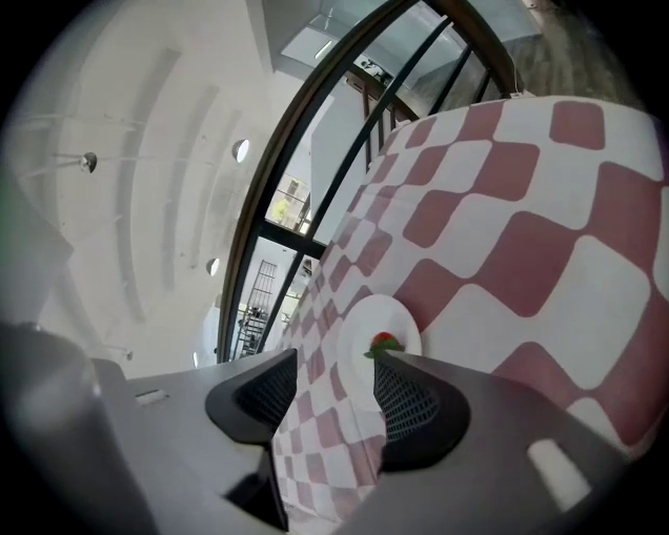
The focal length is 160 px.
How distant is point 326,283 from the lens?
0.404m

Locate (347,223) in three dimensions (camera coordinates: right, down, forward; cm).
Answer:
(3.5, -11.6, 41.2)

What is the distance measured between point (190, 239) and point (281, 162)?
4.938 m

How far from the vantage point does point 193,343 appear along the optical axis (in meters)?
3.376

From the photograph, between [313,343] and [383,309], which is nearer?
[383,309]

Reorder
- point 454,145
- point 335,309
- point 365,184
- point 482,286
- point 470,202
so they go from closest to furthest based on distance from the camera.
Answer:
point 482,286
point 470,202
point 454,145
point 335,309
point 365,184

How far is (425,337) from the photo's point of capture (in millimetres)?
148

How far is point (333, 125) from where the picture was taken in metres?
1.423

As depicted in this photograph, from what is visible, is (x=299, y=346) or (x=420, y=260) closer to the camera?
(x=420, y=260)

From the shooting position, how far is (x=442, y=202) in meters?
0.176

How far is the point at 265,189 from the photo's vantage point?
431 mm

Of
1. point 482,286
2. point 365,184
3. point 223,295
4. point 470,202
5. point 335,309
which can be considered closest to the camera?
point 482,286

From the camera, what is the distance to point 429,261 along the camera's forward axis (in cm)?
17.2

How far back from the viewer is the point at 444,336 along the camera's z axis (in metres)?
0.131

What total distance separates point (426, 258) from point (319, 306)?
0.944ft

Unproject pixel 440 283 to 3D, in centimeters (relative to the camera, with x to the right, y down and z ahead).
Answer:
(11.3, 1.7, 15.3)

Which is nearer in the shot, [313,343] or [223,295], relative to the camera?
[313,343]

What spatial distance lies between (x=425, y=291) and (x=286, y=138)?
19.95 inches

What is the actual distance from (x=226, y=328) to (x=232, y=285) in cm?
26.1

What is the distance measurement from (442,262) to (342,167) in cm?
45.3

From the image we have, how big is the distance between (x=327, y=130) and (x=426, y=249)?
1956mm

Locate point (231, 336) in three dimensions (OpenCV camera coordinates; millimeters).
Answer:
(-508, 342, 678)

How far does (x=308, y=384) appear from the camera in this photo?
329mm
